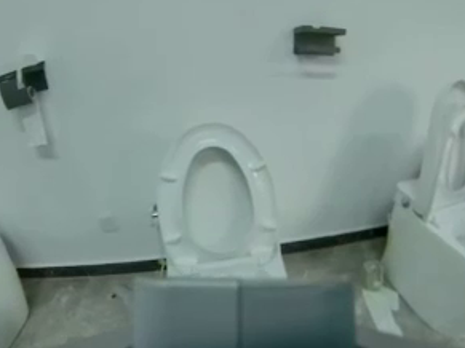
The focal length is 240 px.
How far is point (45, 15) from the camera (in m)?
0.596
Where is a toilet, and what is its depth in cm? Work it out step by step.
Pixel: (213, 197)
Endpoints: (158, 212), (274, 196)
Size in pixels = √((274 − 158)² + (212 − 196)²) = 117 px
Real size ≈ 33.0 cm
Distance from the camera = focal length × real size / size in pixels = 240 × 33.0 / 117 = 67.7 cm
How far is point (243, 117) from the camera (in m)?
0.902
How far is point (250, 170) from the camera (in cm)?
65.1
